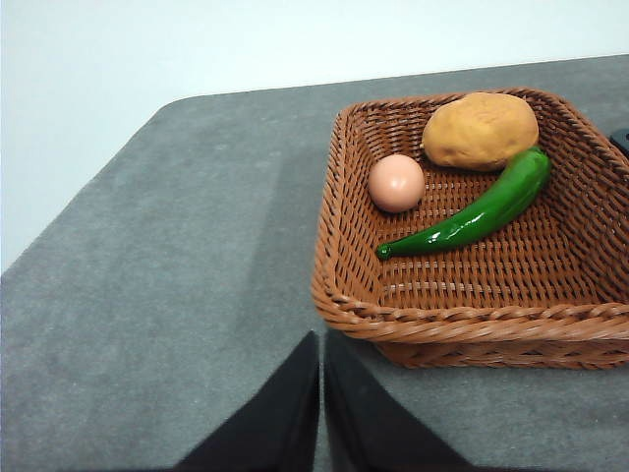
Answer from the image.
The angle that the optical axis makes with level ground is 35 degrees.
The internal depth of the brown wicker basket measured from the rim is 5 cm.
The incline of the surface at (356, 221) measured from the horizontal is 67 degrees.
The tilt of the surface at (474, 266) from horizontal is 3 degrees.
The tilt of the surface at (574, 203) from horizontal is 66 degrees.
